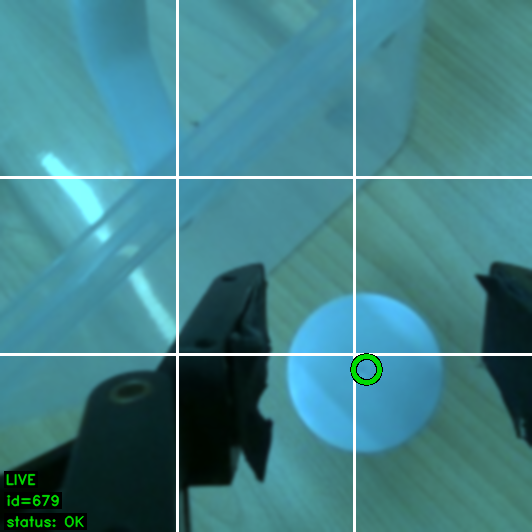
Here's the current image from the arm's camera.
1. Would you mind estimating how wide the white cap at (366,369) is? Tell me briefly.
The width of the white cap at (366,369) is 4.0 cm.
